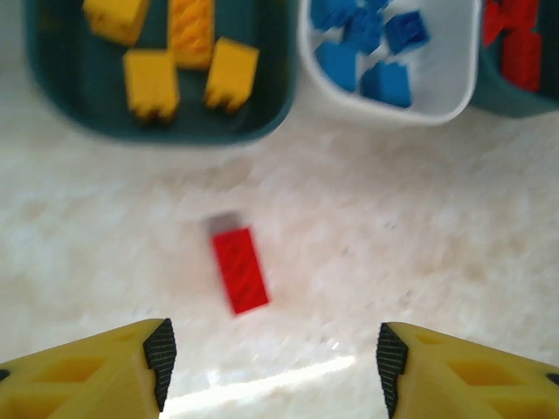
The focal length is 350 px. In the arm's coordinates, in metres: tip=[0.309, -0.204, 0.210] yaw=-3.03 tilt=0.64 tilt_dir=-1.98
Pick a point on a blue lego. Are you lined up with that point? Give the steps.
Blue lego: pixel (385, 83)
Spot straight below the gripper: (192, 275)
Error right in the image ≈ 0.158 m
Error up in the image ≈ 0.166 m
Image right, in the arm's axes = (cos(yaw), sin(yaw)) = (cos(-3.03), sin(-3.03)) = (-0.994, -0.111)
Image up, in the arm's axes = (-sin(yaw), cos(yaw)) = (0.111, -0.994)
Move = error right · image right + error up · image up = 0.158 · (-0.994, -0.111) + 0.166 · (0.111, -0.994) = (-0.139, -0.183) m
New position = tip + move = (0.309, -0.204) + (-0.139, -0.183) = (0.170, -0.387) m
Length of the move = √((-0.139)² + (-0.183)²) = 0.230 m
Lined up (within 0.02 m)? 0.230 ≥ 0.02, so no
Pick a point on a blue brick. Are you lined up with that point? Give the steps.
Blue brick: pixel (336, 58)
Spot straight below the gripper: (192, 275)
Error right in the image ≈ 0.109 m
Error up in the image ≈ 0.180 m
Image right, in the arm's axes = (cos(yaw), sin(yaw)) = (cos(-3.03), sin(-3.03)) = (-0.994, -0.111)
Image up, in the arm's axes = (-sin(yaw), cos(yaw)) = (0.111, -0.994)
Move = error right · image right + error up · image up = 0.109 · (-0.994, -0.111) + 0.180 · (0.111, -0.994) = (-0.088, -0.191) m
New position = tip + move = (0.309, -0.204) + (-0.088, -0.191) = (0.221, -0.395) m
Length of the move = √((-0.088)² + (-0.191)²) = 0.210 m
Lined up (within 0.02 m)? 0.210 ≥ 0.02, so no
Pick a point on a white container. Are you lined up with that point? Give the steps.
White container: pixel (443, 65)
Spot straight below the gripper: (192, 275)
Error right in the image ≈ 0.219 m
Error up in the image ≈ 0.192 m
Image right, in the arm's axes = (cos(yaw), sin(yaw)) = (cos(-3.03), sin(-3.03)) = (-0.994, -0.111)
Image up, in the arm's axes = (-sin(yaw), cos(yaw)) = (0.111, -0.994)
Move = error right · image right + error up · image up = 0.219 · (-0.994, -0.111) + 0.192 · (0.111, -0.994) = (-0.196, -0.215) m
New position = tip + move = (0.309, -0.204) + (-0.196, -0.215) = (0.113, -0.419) m
Length of the move = √((-0.196)² + (-0.215)²) = 0.291 m
Lined up (within 0.02 m)? 0.291 ≥ 0.02, so no
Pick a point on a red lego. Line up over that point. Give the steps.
Red lego: pixel (521, 69)
Spot straight below the gripper: (192, 275)
Error right in the image ≈ 0.342 m
Error up in the image ≈ 0.217 m
Image right, in the arm's axes = (cos(yaw), sin(yaw)) = (cos(-3.03), sin(-3.03)) = (-0.994, -0.111)
Image up, in the arm's axes = (-sin(yaw), cos(yaw)) = (0.111, -0.994)
Move = error right · image right + error up · image up = 0.342 · (-0.994, -0.111) + 0.217 · (0.111, -0.994) = (-0.316, -0.254) m
New position = tip + move = (0.309, -0.204) + (-0.316, -0.254) = (-0.007, -0.458) m
Length of the move = √((-0.316)² + (-0.254)²) = 0.405 m
Lined up before moving (within 0.02 m)? 0.405 ≥ 0.02, so no
